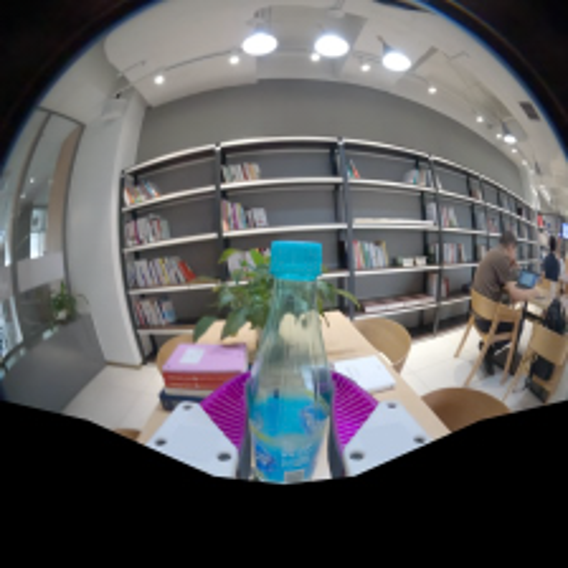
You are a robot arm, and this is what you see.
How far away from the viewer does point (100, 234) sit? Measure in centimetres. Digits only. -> 156.9
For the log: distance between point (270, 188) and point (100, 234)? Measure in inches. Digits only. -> 70.5
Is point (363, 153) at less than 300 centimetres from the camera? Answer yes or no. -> yes
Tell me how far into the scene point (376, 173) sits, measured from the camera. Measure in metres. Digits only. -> 1.979
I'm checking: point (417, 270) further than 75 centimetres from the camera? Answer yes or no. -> yes
